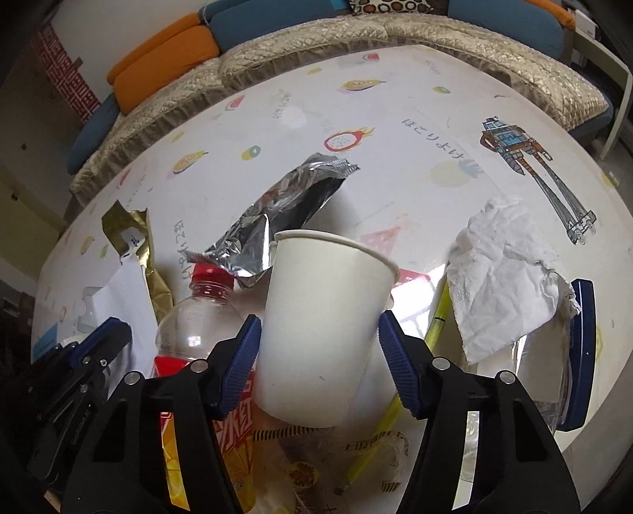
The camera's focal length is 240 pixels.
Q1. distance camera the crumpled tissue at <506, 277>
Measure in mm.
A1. Around 90 millimetres.

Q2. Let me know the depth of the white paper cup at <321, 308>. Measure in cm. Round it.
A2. The white paper cup at <321, 308> sits about 10 centimetres away.

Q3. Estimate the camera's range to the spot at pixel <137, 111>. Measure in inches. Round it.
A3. The spot at pixel <137, 111> sits about 31 inches away.

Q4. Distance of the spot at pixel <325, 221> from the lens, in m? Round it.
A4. I'd estimate 0.19 metres.

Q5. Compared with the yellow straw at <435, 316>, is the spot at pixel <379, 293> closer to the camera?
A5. yes

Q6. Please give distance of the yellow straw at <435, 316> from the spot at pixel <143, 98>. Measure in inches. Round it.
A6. I get 68 inches.

